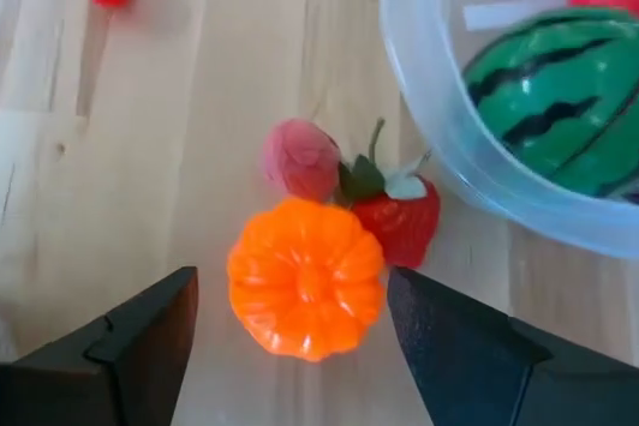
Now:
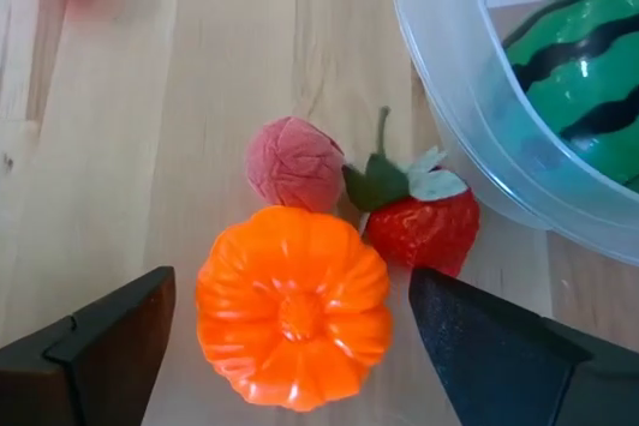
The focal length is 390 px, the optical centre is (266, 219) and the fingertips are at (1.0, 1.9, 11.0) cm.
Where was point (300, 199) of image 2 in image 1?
[303, 185]
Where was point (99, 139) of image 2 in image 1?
[136, 133]
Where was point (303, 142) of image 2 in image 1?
[307, 140]
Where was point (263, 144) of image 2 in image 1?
[274, 141]
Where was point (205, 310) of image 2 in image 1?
[237, 278]
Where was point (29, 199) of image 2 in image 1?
[77, 181]
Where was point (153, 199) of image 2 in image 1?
[180, 184]
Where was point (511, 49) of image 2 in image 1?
[470, 70]
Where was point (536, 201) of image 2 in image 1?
[487, 190]
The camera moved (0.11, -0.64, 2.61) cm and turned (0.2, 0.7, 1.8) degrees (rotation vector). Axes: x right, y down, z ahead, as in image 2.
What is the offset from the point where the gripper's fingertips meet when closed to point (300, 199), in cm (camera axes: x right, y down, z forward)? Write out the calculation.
Match in image 1: (303, 185)
Lens distortion: small
Corrected for the turn = (303, 185) rotated by (-0.2, -0.7, -1.8) degrees = (297, 185)
Shift in y = 185 - 199 = -14 px
Pixels from centre = 185 - 219 = -34 px
Depth = (focal length * move down - pixels from centre * move ahead) / shift = (390 * (-0.64) - (-34) * 2.61) / (-14) = (-249.6 - (-88.74)) / (-14) = -160.86 / (-14) = 11.5 cm
Right of the camera = (x - centre x) * depth / focal length = (300 - 266) * 11.5 / 390 = 1.0 cm
Down from the camera = (y - centre y) * depth / focal length = (199 - 219) * 11.5 / 390 = -0.6 cm
Offset = (right, down, depth) - fingertips = (1.0, -0.6, 11.5) - (1.0, 1.9, 11.0) = (0.0, -2.5, 0.5) cm
Between the fingers? no
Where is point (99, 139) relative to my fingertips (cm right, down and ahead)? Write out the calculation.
Match in image 1: (136, 133)
Lens distortion: small
Corrected for the turn = (136, 133) rotated by (-0.2, -0.7, -1.8) degrees = (128, 138)
Shift in x = 128 - 99 = 29 px
Pixels from centre = 128 - 266 = -138 px
Depth = (focal length * move right - pixels from centre * move ahead) / shift = (390 * 0.11 - (-138) * 2.61) / 29 = (42.9 - (-360.18)) / 29 = 403.08 / 29 = 13.9 cm
Right of the camera = (x - centre x) * depth / focal length = (99 - 266) * 13.9 / 390 = -6.0 cm
Down from the camera = (y - centre y) * depth / focal length = (139 - 219) * 13.9 / 390 = -2.9 cm
Offset = (right, down, depth) - fingertips = (-6.0, -2.9, 13.9) - (1.0, 1.9, 11.0) = (-7.0, -4.8, 2.9) cm
Between the fingers? no
